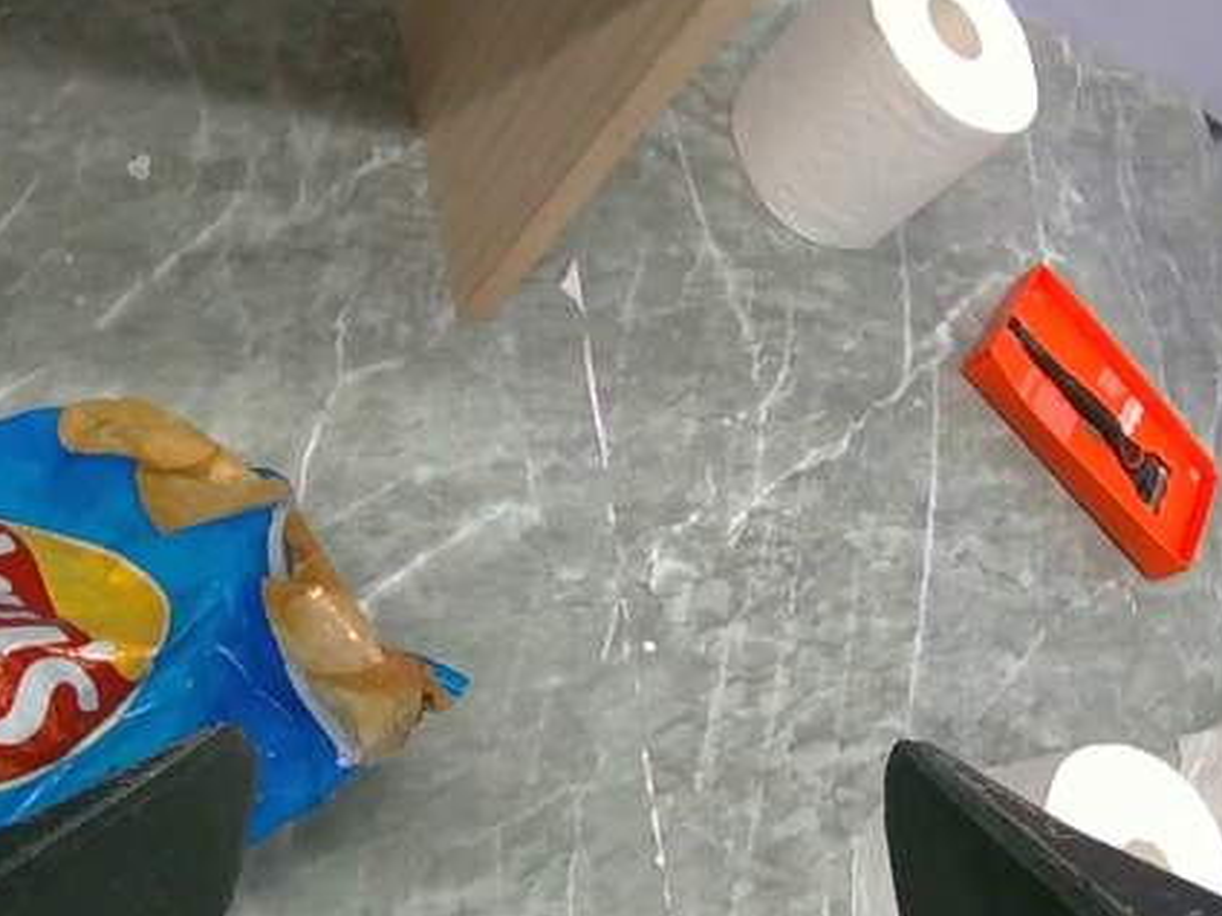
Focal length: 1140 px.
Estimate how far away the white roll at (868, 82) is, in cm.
53.0
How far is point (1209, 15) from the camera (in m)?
0.784
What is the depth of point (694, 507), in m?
0.488
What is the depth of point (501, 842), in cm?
39.9
